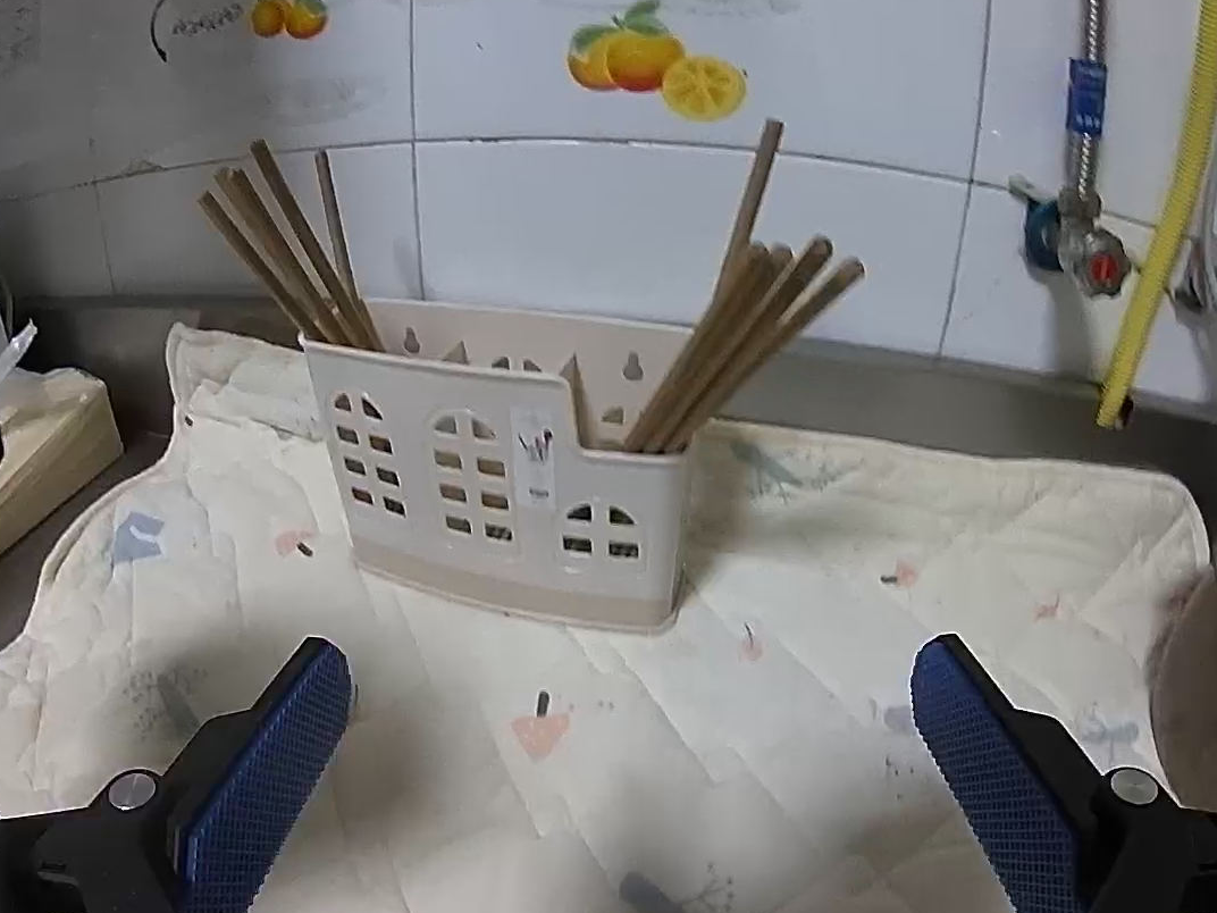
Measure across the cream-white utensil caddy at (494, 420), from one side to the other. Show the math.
Physical size ~ 15.2 cm
Opposite edges: (478, 602), (505, 310)
Size in the image = sqrt((505 - 478)**2 + (602 - 310)**2) = 293 px
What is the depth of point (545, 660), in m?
0.331
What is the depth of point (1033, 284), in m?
0.357
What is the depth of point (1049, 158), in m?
0.317
